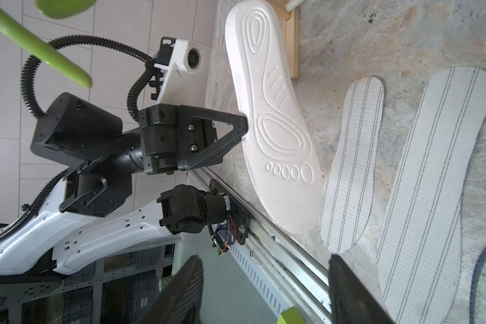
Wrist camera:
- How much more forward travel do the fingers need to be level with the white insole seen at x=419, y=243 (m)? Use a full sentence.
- Counting only the direction the gripper points, the white insole seen at x=419, y=243 is ahead of the jaw tips by 0.102 metres.
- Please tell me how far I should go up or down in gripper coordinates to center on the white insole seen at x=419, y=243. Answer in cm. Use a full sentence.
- In the gripper's frame, the vertical correction needed to align with the white insole seen at x=419, y=243 is 11.0 centimetres down.
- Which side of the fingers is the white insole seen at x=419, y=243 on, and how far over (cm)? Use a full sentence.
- The left/right gap between the gripper fingers and the white insole seen at x=419, y=243 measures 16.5 centimetres right.
